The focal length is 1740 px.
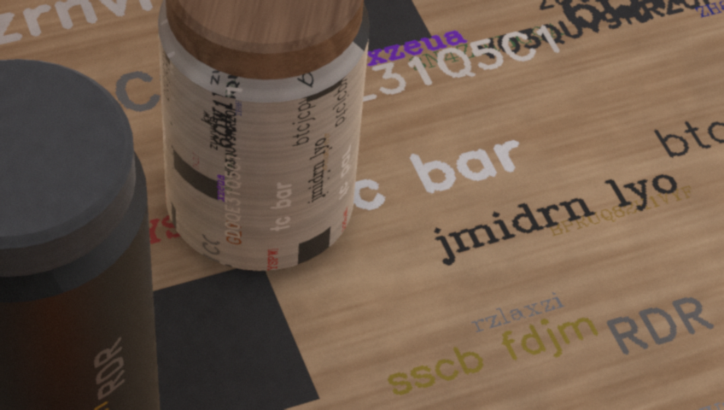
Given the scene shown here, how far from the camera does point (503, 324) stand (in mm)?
568

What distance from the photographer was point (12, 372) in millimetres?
435

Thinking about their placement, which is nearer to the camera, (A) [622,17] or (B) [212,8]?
(B) [212,8]

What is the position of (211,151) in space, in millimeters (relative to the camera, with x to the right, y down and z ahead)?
(-46, -16, 525)

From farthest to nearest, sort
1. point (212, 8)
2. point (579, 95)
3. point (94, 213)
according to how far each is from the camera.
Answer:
1. point (579, 95)
2. point (212, 8)
3. point (94, 213)

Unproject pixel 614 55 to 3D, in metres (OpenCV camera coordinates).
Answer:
(0.094, -0.056, 0.645)

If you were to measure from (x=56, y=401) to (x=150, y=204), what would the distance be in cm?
15.0

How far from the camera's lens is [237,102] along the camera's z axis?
504 mm

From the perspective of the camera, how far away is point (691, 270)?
1.924 feet

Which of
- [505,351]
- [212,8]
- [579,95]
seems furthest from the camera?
[579,95]

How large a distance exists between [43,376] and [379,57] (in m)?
0.238

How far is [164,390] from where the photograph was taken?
1.788 ft

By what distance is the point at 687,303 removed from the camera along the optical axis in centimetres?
57.8

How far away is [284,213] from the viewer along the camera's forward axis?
0.546 metres

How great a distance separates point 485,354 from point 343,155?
80 millimetres

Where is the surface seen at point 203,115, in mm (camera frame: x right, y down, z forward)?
(-47, -26, 514)

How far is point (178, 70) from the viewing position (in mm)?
508

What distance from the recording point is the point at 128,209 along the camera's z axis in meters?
0.426

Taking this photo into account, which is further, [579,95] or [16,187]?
[579,95]

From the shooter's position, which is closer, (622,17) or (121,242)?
(121,242)

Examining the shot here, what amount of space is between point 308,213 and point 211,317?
0.048m

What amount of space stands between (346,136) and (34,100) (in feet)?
0.444

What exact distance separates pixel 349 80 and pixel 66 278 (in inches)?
5.24
